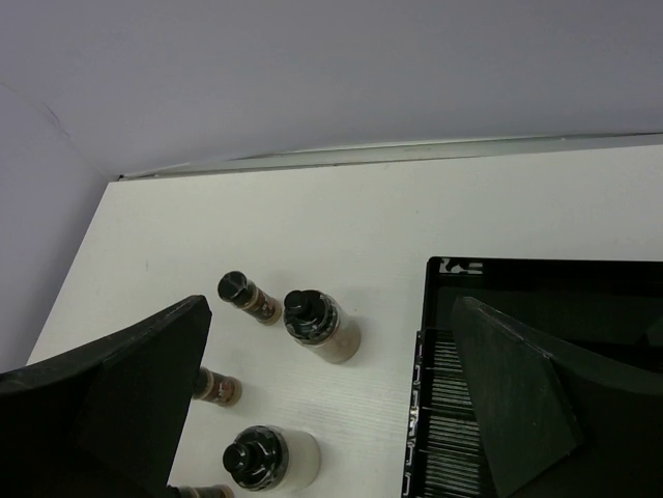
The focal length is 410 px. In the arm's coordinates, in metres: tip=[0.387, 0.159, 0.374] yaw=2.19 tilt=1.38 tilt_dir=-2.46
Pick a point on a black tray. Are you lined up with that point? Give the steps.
Black tray: pixel (599, 305)
Where the gripper would land, going straight down: (438, 418)
Offset right in the image: about 0.191 m
Offset up in the image: about 0.111 m
Image right, in the arm's axes = (cos(yaw), sin(yaw)) = (cos(2.19), sin(2.19)) = (-0.580, 0.814)
Image up, in the arm's axes = (-sin(yaw), cos(yaw)) = (-0.814, -0.580)
Move = offset right * image right + offset up * image up = 0.191 * (-0.580, 0.814) + 0.111 * (-0.814, -0.580) = (-0.201, 0.091) m
New position = tip + move = (0.387, 0.159) + (-0.201, 0.091) = (0.186, 0.250) m
Distance to move = sqrt((-0.201)^2 + 0.091^2) = 0.221 m
Lined up (within 0.02 m)? 0.221 >= 0.02, so no
